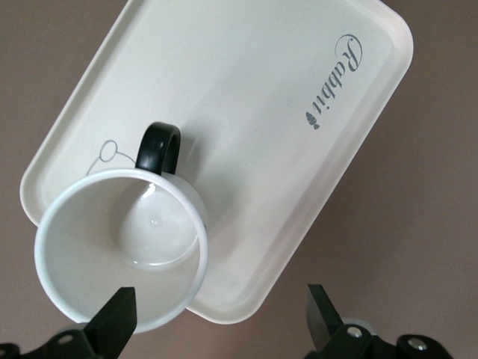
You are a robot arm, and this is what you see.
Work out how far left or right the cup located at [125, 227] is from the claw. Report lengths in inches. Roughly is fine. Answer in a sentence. Laterally, the cup located at [125, 227] lies away from the gripper tips by 3 inches to the left.
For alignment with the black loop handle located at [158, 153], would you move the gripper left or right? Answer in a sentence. The lateral correction needed for the black loop handle located at [158, 153] is to the left.
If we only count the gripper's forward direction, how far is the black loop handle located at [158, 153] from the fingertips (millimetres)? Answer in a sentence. The approach-axis offset between the TCP and the black loop handle located at [158, 153] is 17 millimetres.
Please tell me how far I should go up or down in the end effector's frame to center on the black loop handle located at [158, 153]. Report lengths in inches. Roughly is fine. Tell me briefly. It's 3 inches up.
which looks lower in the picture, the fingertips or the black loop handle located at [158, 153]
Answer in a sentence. The fingertips are lower in the picture.
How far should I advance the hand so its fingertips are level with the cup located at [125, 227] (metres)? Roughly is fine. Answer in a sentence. Looking down the gripper's axis, the fingertips are behind the cup located at [125, 227] by 0.08 metres.
